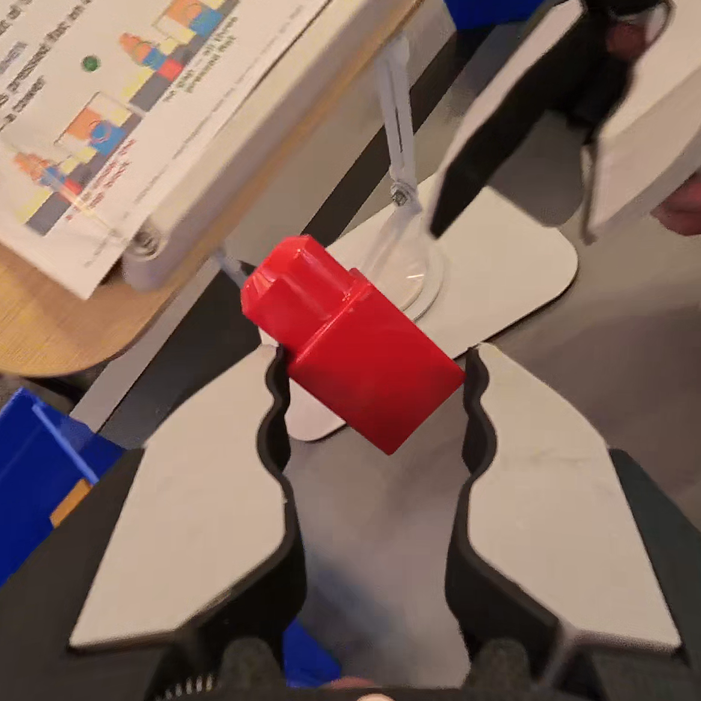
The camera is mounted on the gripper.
Query: I want the one farther from the camera, the spot at pixel column 164, row 246 or the spot at pixel column 458, row 519. Return JSON.
Result: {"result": "spot at pixel column 164, row 246"}
Query: How far would I have to move to get from the spot at pixel column 102, row 254 to the spot at pixel column 26, row 308 in a straight line in meters? Return JSON.
Result: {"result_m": 0.044}
Query: What's the depth to the spot at pixel column 166, row 296 in meters? Return JSON.
Result: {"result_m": 0.211}
Query: What is the Euclidean distance between the spot at pixel column 299, row 544 and the spot at pixel column 166, row 296 in meters? Return JSON.
Result: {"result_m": 0.160}
